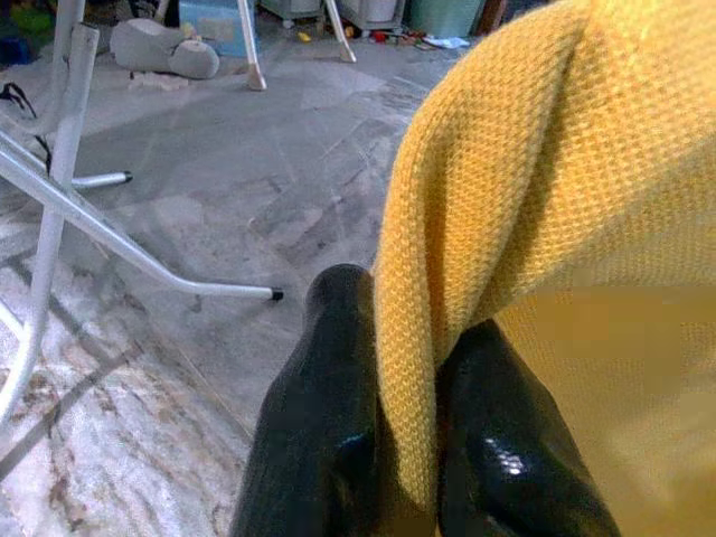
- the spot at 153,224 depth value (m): 1.073
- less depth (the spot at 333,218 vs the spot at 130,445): spot at 130,445
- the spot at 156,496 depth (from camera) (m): 0.697
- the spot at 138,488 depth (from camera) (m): 0.700
